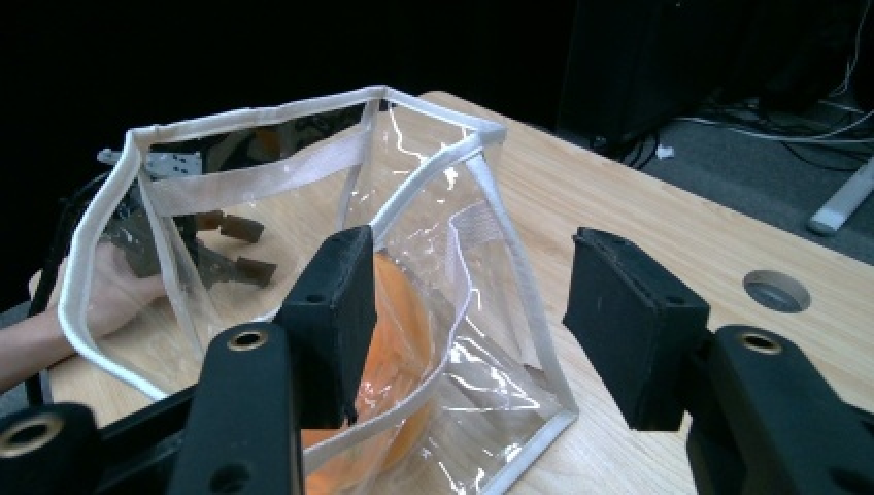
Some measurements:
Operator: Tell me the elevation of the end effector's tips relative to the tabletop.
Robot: The drop is 233 millimetres.
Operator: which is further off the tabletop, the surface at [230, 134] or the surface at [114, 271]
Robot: The surface at [230, 134] is higher.
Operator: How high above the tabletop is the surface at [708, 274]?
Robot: Its height is 0 millimetres.
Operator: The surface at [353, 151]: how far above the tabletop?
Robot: It's 127 millimetres up.
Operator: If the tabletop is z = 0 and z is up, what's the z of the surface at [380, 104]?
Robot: It's 154 millimetres up.
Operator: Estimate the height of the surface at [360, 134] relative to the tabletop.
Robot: It's 137 millimetres up.
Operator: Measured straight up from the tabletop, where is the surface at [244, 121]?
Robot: Its height is 187 millimetres.
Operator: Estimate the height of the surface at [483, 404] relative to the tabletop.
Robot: Its height is 0 millimetres.
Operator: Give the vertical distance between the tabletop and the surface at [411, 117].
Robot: Its height is 143 millimetres.
